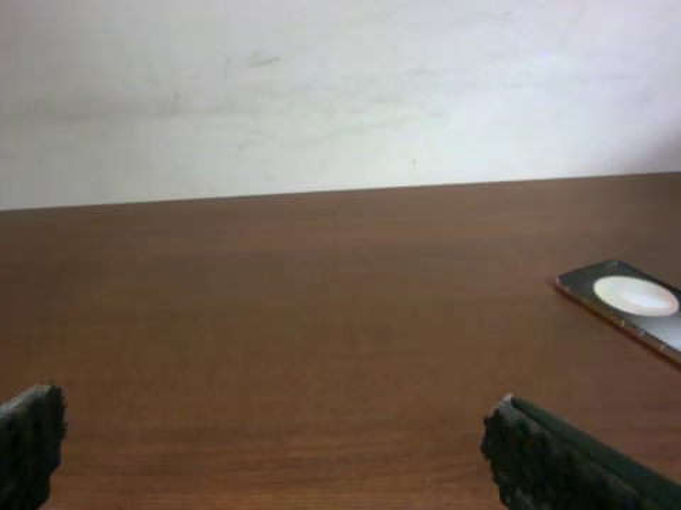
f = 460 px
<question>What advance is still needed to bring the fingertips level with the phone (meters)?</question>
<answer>About 0.222 meters</answer>
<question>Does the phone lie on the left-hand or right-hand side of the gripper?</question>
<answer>Right</answer>
